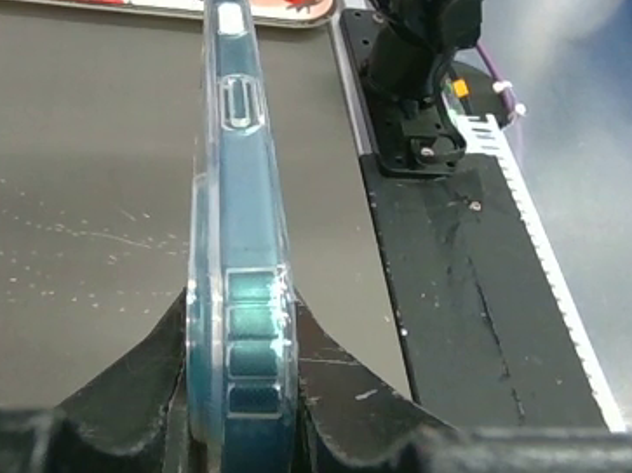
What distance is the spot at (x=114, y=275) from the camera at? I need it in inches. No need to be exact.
16 inches
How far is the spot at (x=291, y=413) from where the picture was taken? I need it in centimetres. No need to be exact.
8 centimetres
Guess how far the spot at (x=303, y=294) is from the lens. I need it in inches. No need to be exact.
17 inches
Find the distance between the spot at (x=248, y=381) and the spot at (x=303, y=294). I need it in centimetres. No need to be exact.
36 centimetres
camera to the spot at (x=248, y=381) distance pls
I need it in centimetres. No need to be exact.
8 centimetres
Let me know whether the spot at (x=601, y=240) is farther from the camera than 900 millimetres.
nope
